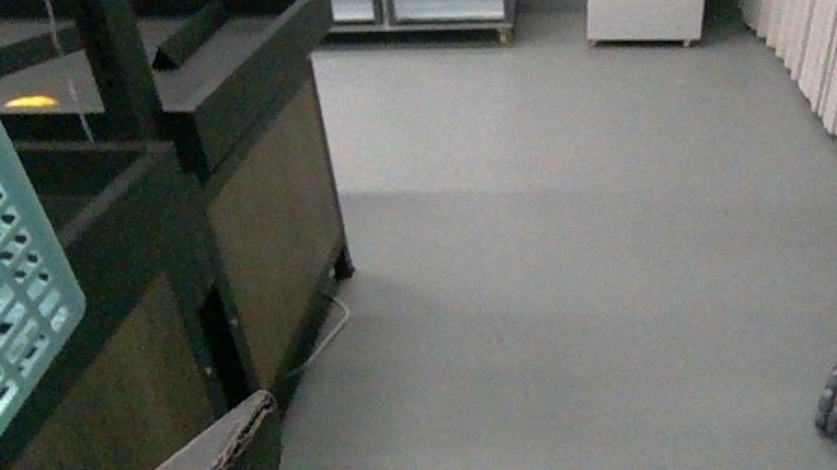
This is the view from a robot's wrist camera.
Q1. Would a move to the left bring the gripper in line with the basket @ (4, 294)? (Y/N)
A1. Y.

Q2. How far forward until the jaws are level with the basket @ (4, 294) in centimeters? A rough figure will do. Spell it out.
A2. Twenty-two centimetres.

